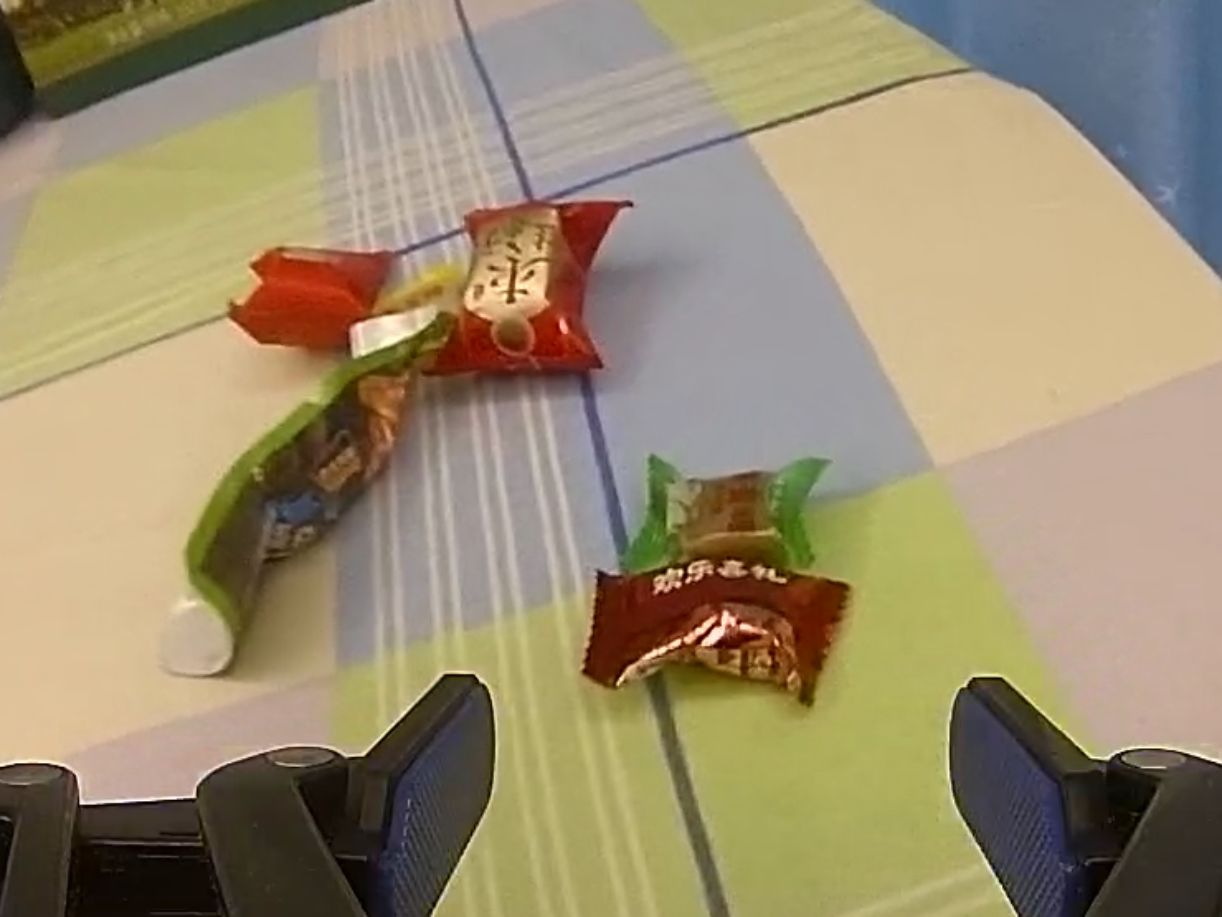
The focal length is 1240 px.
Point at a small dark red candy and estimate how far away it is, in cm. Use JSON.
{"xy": [729, 617], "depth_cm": 25.0}
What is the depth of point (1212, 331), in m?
0.307
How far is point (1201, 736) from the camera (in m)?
0.222
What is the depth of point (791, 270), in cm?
36.1
